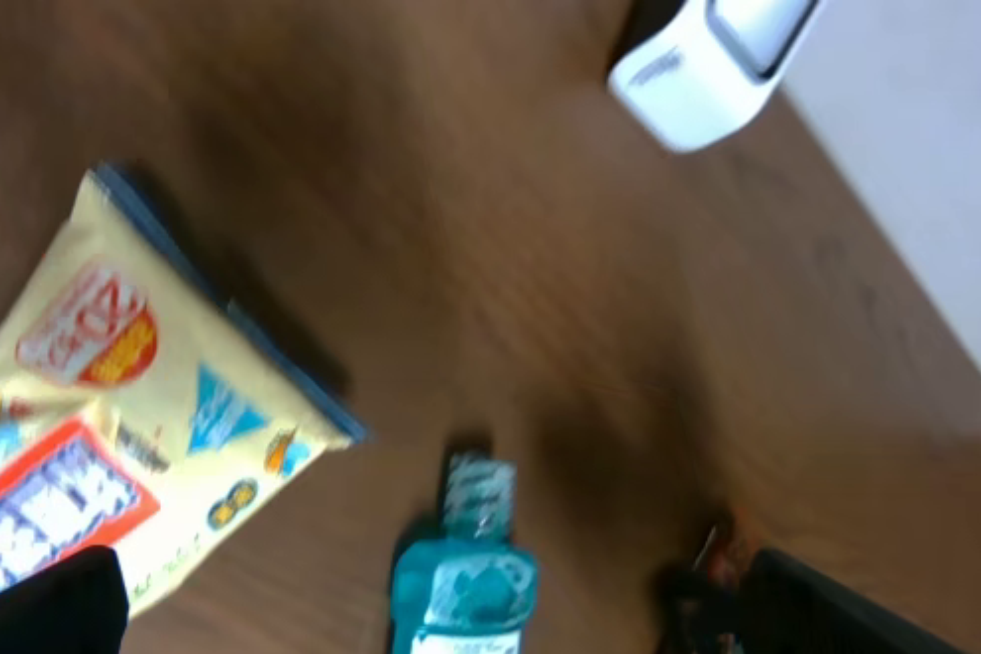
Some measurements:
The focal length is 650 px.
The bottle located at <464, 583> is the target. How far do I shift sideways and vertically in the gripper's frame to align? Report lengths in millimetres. Right 18 mm, down 150 mm
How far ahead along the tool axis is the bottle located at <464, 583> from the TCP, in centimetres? ~14.8 cm
